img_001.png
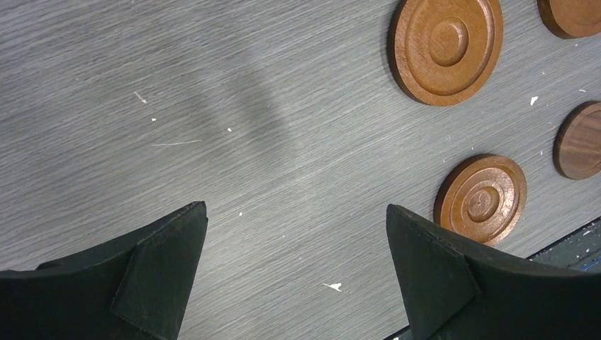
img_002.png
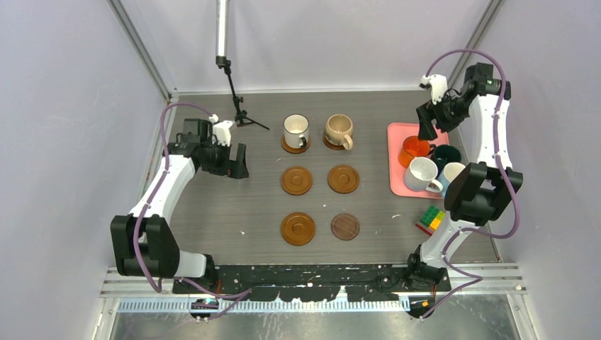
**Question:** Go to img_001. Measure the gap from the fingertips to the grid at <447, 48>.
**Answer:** 22 centimeters

